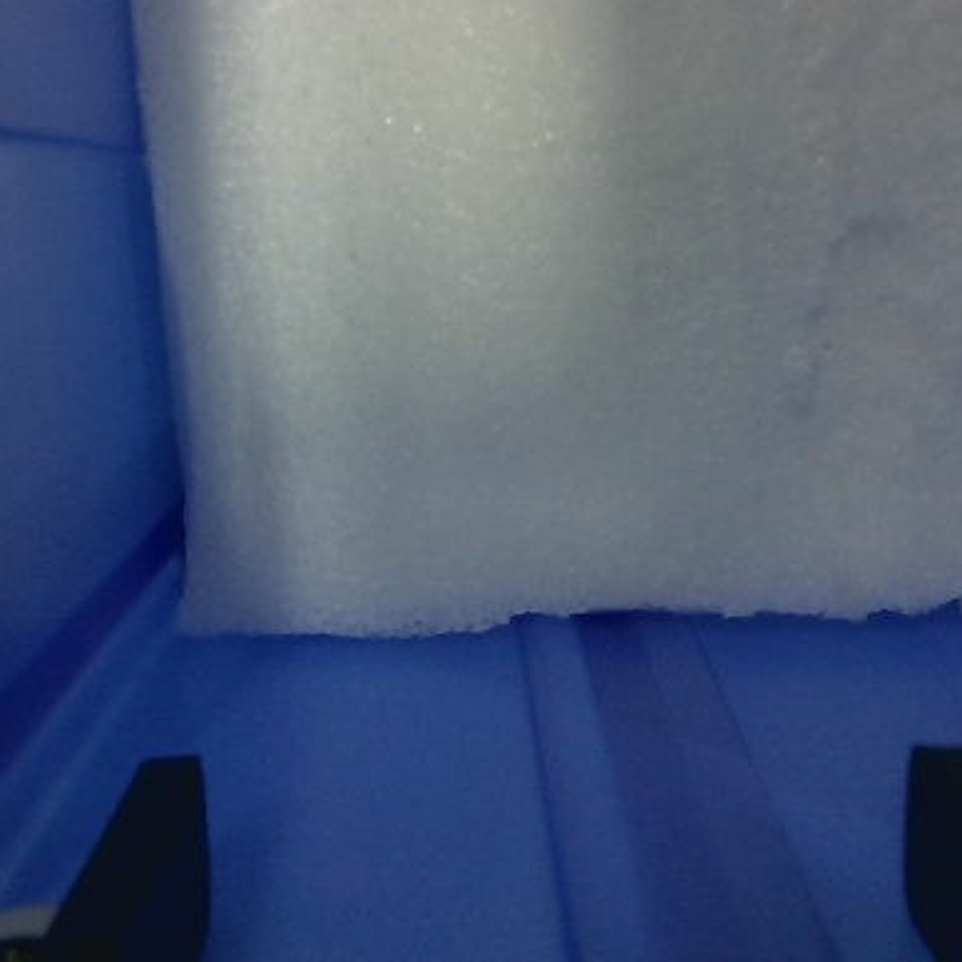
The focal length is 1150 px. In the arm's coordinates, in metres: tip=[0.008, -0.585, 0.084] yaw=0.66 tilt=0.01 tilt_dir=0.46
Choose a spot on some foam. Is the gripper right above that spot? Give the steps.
Foam: at (617, 130)
Spot straight below the gripper: (538, 731)
Error right in the image ≈ 0.018 m
Error up in the image ≈ 0.094 m
Image right, in the arm's axes = (cos(yaw), sin(yaw)) = (cos(0.66), sin(0.66)) = (0.790, 0.613)
Image up, in the arm's axes = (-sin(yaw), cos(yaw)) = (-0.613, 0.790)
Move = error right * image right + error up * image up = 0.018 * (0.790, 0.613) + 0.094 * (-0.613, 0.790) = (-0.043, 0.085) m
Target = tip + move = (0.008, -0.585) + (-0.043, 0.085) = (-0.035, -0.500) m
Distance to move = sqrt((-0.043)^2 + 0.085^2) = 0.095 m
Lined up (within 0.02 m)? 0.095 >= 0.02, so no
